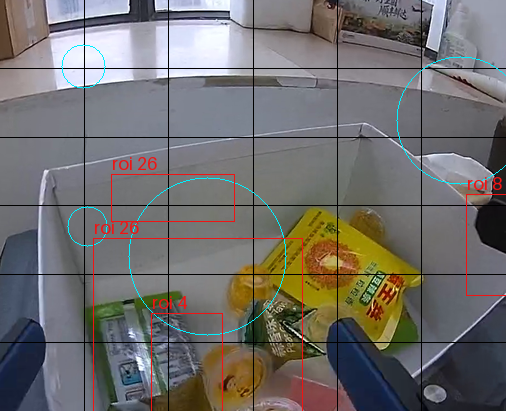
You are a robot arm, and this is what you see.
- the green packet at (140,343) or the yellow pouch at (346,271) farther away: yellow pouch
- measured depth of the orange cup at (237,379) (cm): 20
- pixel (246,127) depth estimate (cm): 40
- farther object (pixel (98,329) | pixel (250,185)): pixel (250,185)
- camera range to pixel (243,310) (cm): 25
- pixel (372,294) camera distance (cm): 25
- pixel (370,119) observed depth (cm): 45
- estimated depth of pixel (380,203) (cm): 32
